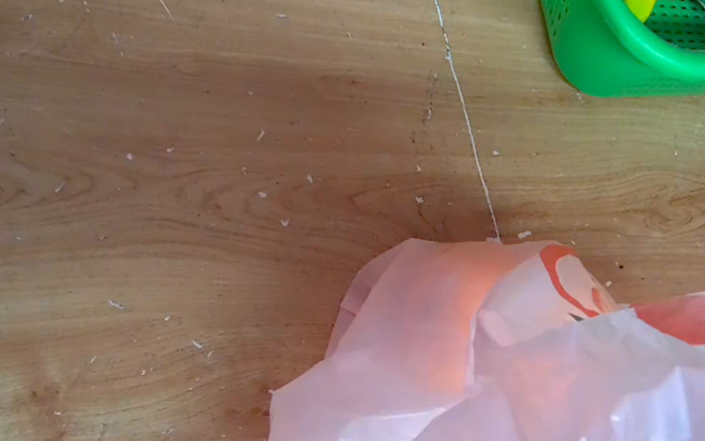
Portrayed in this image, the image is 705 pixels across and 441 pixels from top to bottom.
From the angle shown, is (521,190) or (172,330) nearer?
(172,330)

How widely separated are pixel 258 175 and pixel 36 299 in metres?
0.116

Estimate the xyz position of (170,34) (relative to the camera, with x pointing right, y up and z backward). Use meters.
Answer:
(-0.091, 0.088, -0.346)

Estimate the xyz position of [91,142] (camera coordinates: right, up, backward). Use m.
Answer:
(-0.123, 0.032, -0.320)

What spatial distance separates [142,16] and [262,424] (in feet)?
0.685

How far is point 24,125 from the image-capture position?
1.036 ft

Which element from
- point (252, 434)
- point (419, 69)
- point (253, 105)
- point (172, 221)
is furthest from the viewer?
point (419, 69)

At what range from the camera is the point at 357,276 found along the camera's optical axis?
32.4 cm

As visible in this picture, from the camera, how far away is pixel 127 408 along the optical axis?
0.284 metres

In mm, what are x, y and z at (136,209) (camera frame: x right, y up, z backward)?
(-103, 2, -314)

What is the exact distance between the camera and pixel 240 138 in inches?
13.25

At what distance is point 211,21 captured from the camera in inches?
13.91

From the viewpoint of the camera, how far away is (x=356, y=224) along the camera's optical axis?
1.100ft

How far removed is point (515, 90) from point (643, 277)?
0.149m

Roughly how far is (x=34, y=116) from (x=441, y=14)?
0.234 metres

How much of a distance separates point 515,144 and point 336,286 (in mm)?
151

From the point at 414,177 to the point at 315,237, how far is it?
0.070m

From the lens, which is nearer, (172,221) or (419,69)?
(172,221)

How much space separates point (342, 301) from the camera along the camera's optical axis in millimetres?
318

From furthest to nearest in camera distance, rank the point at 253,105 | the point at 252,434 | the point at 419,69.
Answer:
the point at 419,69, the point at 253,105, the point at 252,434

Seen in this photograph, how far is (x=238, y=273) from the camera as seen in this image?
0.314m

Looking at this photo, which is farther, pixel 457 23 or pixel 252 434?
pixel 457 23

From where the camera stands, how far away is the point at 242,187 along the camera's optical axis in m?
0.328
